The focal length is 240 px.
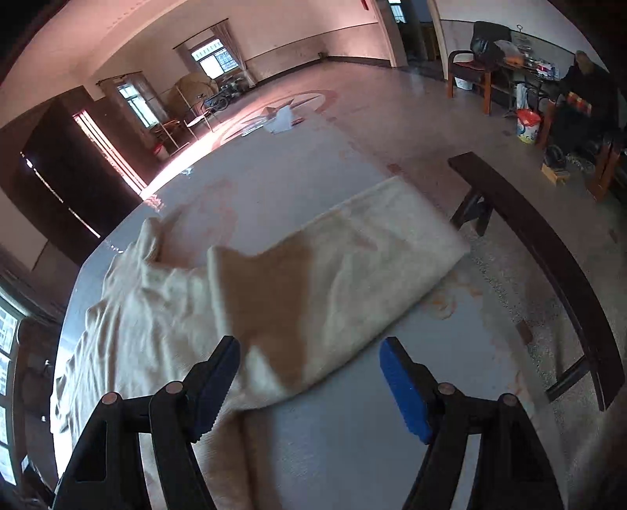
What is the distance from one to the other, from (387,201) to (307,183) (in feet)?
0.33

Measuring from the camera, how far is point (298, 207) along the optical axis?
0.809ft

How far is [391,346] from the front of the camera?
0.303 ft

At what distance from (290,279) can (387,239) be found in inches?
3.40

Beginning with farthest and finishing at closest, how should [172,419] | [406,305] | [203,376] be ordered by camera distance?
[406,305], [203,376], [172,419]

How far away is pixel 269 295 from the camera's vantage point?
0.19 meters

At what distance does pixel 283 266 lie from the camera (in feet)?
0.66

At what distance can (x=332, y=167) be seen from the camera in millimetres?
267

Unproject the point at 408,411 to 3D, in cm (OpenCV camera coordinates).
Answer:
(3.4, 4.6, 6.7)

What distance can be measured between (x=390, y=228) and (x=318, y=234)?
0.206ft

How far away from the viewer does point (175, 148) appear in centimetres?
414.7

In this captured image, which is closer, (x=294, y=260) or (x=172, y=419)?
(x=172, y=419)

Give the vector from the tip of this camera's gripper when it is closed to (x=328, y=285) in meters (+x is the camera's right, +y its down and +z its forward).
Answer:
(0.015, -0.028, 0.055)

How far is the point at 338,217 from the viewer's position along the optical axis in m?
0.21

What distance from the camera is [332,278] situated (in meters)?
0.18

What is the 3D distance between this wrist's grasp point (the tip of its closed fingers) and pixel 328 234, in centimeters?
10.5

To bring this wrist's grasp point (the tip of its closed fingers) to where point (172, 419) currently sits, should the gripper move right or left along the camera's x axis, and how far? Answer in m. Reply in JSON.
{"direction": "left", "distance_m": 0.038}

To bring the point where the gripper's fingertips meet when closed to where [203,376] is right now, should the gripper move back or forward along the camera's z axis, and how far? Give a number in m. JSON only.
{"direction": "back", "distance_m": 0.058}

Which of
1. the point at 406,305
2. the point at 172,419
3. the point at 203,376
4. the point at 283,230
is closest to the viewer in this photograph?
the point at 172,419

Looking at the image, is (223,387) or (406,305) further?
(406,305)

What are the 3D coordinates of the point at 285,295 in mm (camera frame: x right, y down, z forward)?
(-18, 17, 189)

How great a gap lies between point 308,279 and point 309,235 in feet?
0.13

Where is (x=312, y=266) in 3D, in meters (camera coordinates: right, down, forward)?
(0.003, -0.007, 0.196)

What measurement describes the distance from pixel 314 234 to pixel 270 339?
96 mm

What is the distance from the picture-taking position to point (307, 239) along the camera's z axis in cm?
20.8

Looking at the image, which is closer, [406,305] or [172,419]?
[172,419]

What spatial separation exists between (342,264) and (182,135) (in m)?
5.86
